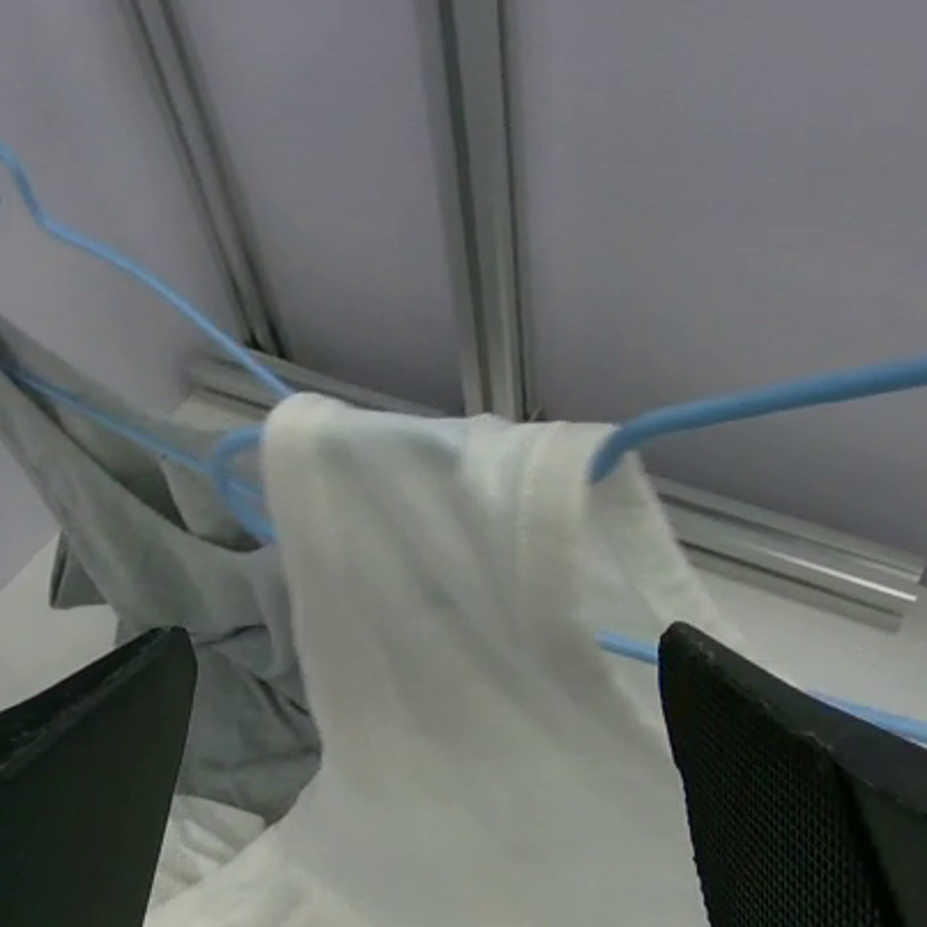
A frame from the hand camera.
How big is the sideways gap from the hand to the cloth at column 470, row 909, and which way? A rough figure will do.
Right by 3 cm
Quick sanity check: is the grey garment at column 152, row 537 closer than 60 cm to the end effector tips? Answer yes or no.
Yes
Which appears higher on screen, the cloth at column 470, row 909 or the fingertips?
The fingertips
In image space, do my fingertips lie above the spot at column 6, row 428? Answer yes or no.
No
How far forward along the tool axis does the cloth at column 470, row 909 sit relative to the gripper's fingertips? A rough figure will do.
7 cm
